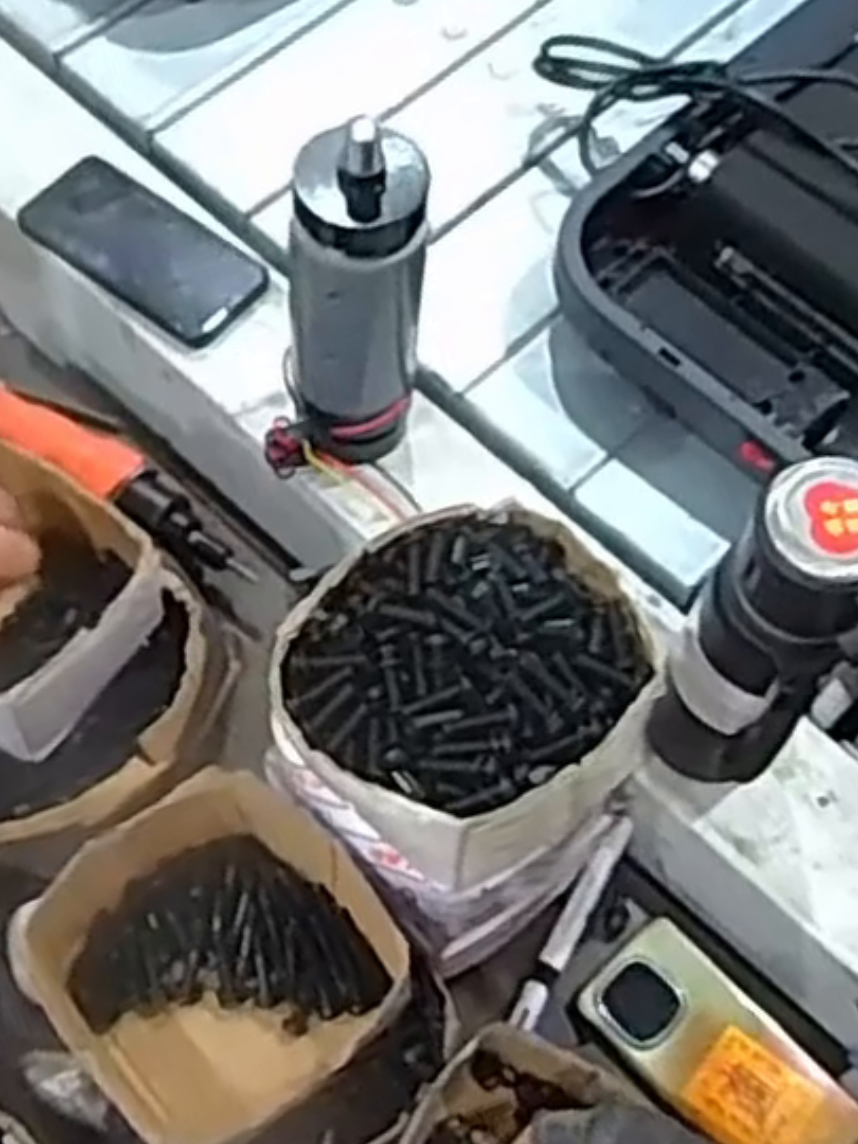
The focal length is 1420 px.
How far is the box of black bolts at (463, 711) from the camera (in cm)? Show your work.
Opposite edges: (325, 573), (580, 869)
True size ≈ 19.3 cm
Apparent size = √((580 − 325)² + (869 − 573)²) = 391 px
Depth = focal length × true size ÷ apparent size = 1420 × 19.3 ÷ 391 = 70.1 cm
